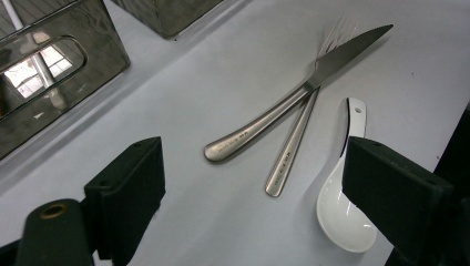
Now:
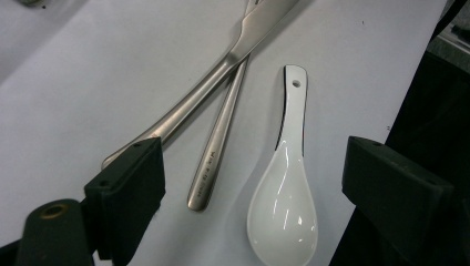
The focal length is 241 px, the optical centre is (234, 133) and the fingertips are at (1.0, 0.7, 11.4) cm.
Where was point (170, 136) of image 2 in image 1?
[256, 136]
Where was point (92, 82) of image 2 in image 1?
[201, 91]
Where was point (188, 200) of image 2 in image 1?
[266, 186]
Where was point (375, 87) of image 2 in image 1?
[424, 123]
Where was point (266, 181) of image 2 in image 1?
[331, 181]
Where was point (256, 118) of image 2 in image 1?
[323, 133]
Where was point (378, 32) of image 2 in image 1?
[426, 82]
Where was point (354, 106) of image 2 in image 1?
[406, 136]
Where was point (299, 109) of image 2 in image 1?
[360, 130]
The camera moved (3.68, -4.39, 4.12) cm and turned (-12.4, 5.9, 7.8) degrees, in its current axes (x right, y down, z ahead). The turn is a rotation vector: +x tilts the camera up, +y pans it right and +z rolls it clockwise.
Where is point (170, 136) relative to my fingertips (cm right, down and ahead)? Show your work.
Match in image 1: (256, 136)
Lens distortion: small
Without the rotation = (256, 136) rotated by (12.4, -5.9, -7.8) degrees = (228, 82)
Shift in x = 228 − 170 = 58 px
Pixels from centre = 228 − 234 = -6 px
Depth = (focal length × move right − pixels from centre × move ahead) / shift = (241 × 3.68 − (-6) × 4.12) / 58 = (886.88 − (-24.72)) / 58 = 911.6 / 58 = 15.7 cm
Right of the camera = (x − centre x) × depth / focal length = (170 − 234) × 15.7 / 241 = -4.2 cm
Down from the camera = (y − centre y) × depth / focal length = (136 − 133) × 15.7 / 241 = 0.2 cm
From the fingertips = (right, down, depth) − fingertips = (-4.2, 0.2, 15.7) − (1.0, 0.7, 11.4) = (-5.2, -0.5, 4.3) cm
Between the fingers? no
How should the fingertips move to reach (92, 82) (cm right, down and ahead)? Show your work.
Match in image 1: (201, 91)
Lens distortion: small
Without the rotation = (201, 91) rotated by (12.4, -5.9, -7.8) degrees = (163, 40)
Shift in x = 163 − 92 = 71 px
Pixels from centre = 163 − 234 = -71 px
Depth = (focal length × move right − pixels from centre × move ahead) / shift = (241 × 3.68 − (-71) × 4.12) / 71 = (886.88 − (-292.52)) / 71 = 1179.4 / 71 = 16.6 cm
Right of the camera = (x − centre x) × depth / focal length = (92 − 234) × 16.6 / 241 = -9.8 cm
Down from the camera = (y − centre y) × depth / focal length = (82 − 133) × 16.6 / 241 = -3.5 cm
From the fingertips = (right, down, depth) − fingertips = (-9.8, -3.5, 16.6) − (1.0, 0.7, 11.4) = (-10.8, -4.2, 5.2) cm
Between the fingers? no
